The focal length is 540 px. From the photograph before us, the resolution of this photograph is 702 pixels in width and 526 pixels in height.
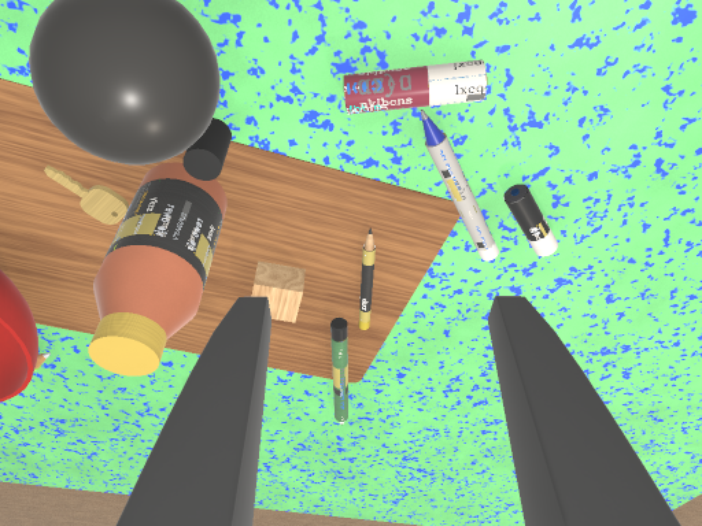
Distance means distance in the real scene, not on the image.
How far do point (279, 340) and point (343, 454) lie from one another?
0.648 feet

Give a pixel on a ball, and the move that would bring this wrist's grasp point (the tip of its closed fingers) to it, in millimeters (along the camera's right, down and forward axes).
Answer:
(125, 77), offset (-89, -79, 35)

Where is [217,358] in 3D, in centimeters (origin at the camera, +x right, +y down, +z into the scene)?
(-3.3, 2.4, 13.4)

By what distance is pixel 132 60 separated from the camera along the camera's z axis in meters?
0.192

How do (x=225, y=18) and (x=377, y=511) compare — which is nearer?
(x=225, y=18)

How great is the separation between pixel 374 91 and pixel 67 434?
47.3 cm

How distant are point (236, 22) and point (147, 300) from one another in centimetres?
13.2

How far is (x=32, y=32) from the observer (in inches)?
9.79

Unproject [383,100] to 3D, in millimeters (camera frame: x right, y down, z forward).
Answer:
(15, -75, 250)

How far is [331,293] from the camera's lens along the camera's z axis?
1.224ft

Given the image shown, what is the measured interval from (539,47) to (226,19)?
144mm

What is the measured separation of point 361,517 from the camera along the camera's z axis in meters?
0.670

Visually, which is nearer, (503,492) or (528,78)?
(528,78)

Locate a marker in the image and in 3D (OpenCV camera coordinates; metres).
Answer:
(458, 188), at (0.059, -0.041, 0.293)

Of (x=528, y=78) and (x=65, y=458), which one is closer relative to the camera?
(x=528, y=78)

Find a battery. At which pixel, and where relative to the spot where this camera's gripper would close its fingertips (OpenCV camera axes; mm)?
(414, 86), offset (20, -94, 89)

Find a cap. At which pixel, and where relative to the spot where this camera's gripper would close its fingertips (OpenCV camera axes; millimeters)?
(209,152), offset (-77, -66, 101)

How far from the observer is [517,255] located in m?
0.345

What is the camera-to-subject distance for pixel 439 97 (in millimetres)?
249

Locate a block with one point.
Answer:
[280,289]

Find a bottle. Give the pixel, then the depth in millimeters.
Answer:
(155, 269), 244 millimeters

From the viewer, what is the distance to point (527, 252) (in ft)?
1.125

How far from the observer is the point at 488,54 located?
25.2 cm
